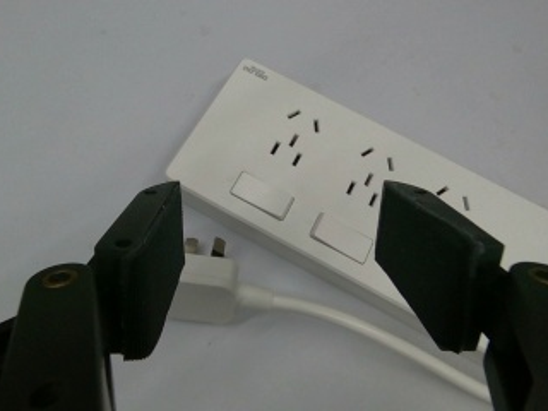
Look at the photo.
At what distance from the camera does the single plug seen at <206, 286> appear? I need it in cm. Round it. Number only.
16
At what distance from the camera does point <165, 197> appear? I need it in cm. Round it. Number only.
9
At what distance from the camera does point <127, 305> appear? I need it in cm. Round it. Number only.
7
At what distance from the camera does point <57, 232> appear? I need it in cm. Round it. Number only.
19
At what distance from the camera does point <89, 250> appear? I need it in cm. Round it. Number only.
19
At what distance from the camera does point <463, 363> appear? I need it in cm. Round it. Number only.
20
